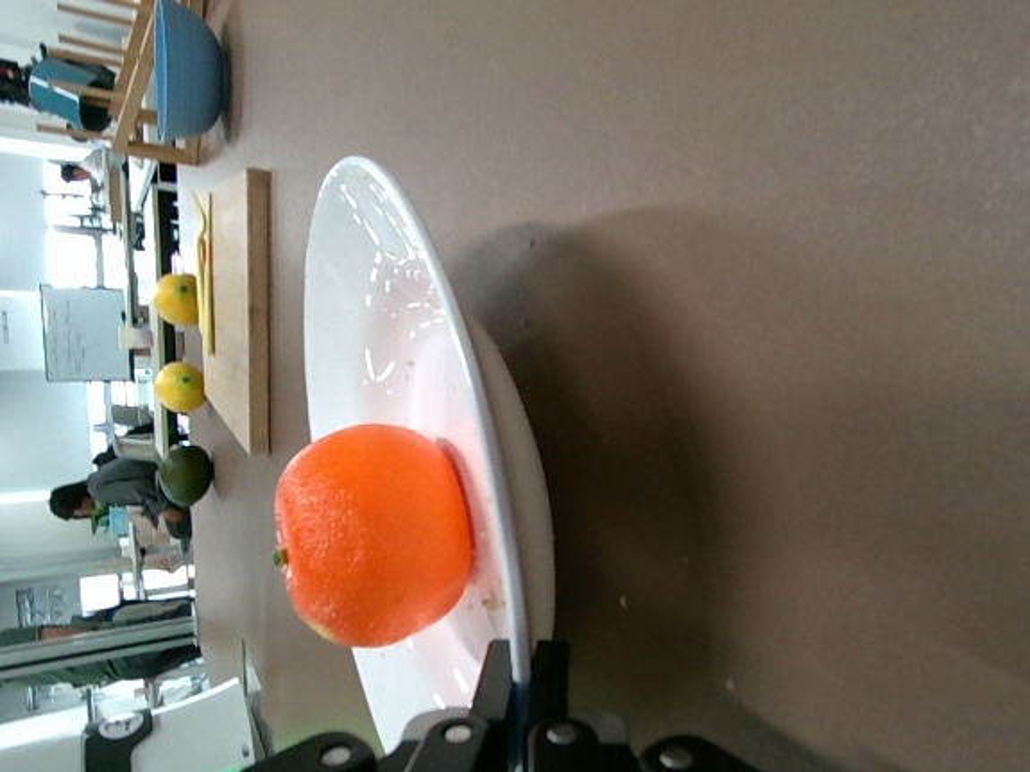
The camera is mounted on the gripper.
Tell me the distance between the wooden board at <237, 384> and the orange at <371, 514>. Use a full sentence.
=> Measured in 3D, the distance from the wooden board at <237, 384> to the orange at <371, 514> is 0.517 m.
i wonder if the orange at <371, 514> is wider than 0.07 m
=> no
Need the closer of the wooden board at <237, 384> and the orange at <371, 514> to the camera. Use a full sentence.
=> When the wooden board at <237, 384> and the orange at <371, 514> are compared by distance to the camera, the closer is the orange.
